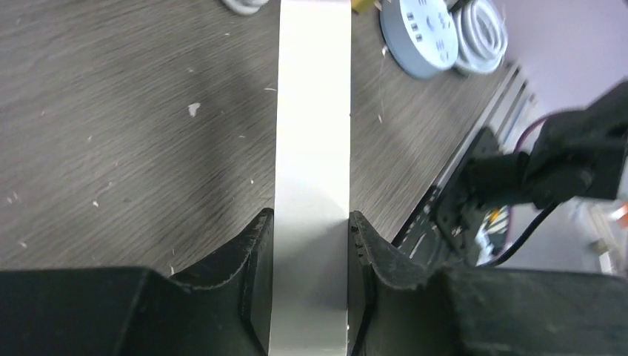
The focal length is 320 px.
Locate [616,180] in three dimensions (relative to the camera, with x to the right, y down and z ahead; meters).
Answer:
(0.261, 0.000, 0.273)

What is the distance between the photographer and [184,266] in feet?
0.638

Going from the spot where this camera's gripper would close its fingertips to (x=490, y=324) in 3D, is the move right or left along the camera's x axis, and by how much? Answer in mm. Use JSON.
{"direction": "right", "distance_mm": 20}

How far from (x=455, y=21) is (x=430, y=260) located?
29.3cm

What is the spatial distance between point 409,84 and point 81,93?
1.015 feet

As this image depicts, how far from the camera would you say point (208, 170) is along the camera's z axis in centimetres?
21.3

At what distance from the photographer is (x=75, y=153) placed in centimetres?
17.2

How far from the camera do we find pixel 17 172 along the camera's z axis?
15.7cm

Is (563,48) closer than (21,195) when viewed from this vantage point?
No

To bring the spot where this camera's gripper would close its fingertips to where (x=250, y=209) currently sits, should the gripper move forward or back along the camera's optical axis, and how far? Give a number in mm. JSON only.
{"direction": "forward", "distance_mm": 77}

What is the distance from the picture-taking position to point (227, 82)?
232 millimetres

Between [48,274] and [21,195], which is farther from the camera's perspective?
[21,195]

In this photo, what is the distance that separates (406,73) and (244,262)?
0.337 metres

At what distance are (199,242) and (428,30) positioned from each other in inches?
12.67

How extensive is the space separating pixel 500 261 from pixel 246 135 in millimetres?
358

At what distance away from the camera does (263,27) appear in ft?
0.849

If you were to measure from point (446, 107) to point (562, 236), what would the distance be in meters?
0.361

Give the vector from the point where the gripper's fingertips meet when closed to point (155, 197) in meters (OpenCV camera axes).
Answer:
(-0.093, -0.007, 0.042)

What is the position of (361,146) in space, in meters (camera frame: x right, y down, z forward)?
(0.045, -0.032, 0.302)

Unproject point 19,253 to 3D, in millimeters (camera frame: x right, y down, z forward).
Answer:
(-142, 35, 153)

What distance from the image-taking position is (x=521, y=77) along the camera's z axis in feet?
1.875

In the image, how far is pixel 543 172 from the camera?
0.306m

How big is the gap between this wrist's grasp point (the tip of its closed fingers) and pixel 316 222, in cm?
2.3

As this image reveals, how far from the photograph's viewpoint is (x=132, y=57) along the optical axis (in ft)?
0.646

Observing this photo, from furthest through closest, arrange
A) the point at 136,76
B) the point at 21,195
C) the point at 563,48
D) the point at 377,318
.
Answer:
the point at 563,48, the point at 136,76, the point at 21,195, the point at 377,318

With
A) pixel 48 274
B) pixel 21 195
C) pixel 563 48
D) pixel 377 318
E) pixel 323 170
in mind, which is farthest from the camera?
pixel 563 48

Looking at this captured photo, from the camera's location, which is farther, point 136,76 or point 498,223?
point 498,223
